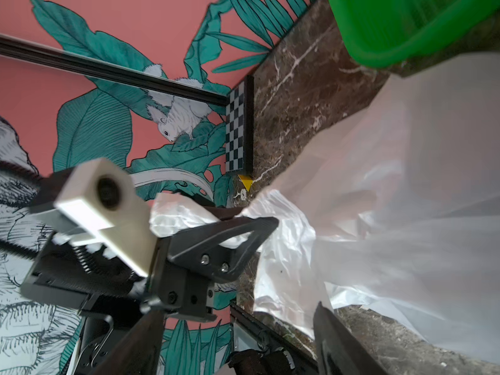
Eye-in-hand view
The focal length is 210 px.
Query: Which way is the green basket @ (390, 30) from the fingertips, left or right, and how far? I need it in centimetres. Answer in a sentence.
Result: To line the gripper up with the green basket, it needs to move 21.3 cm right.
Query: In the wrist image, what vertical offset does the green basket have from the end effector's pointing axis? I need it in centimetres. Answer in a sentence.
Result: The vertical component of the green basket's offset from the gripper axis, in the wrist image, is 14.7 cm up.
Query: Advance the TCP 10 cm along its approach direction: would it remain short of the green basket? Answer yes or no.
Result: Yes.
